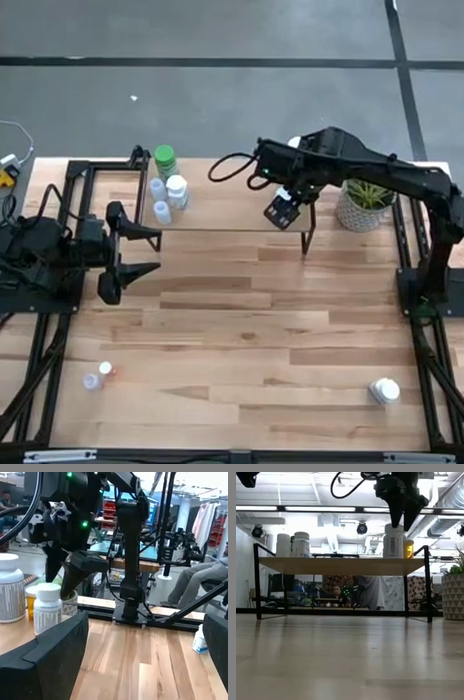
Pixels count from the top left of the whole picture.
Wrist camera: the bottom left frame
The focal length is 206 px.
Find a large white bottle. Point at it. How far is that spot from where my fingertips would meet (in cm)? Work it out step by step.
Where the fingertips would meet: at (150, 623), depth ~ 11.0 cm
Large white bottle: at (4, 586), depth ~ 38.6 cm
Ahead = object depth - fingertip depth = 38.6 - 11.0 = 27.6 cm
Right of the fingertips ~ -25.0 cm
Down from the fingertips ~ -2.2 cm
Total distance = sqrt(ahead**2 + right**2 + down**2) = sqrt(27.6**2 + (-25.0)**2 + (-2.2)**2) = 37.3 cm
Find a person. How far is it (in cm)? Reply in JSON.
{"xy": [215, 576], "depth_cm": 265.6}
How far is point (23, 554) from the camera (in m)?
4.60
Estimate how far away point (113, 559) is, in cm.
177.9
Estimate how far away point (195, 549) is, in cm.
182.9
